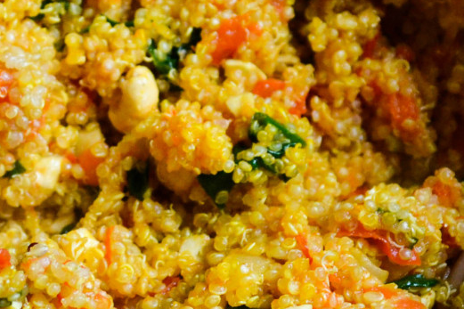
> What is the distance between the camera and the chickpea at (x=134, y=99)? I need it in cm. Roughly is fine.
approximately 29 centimetres
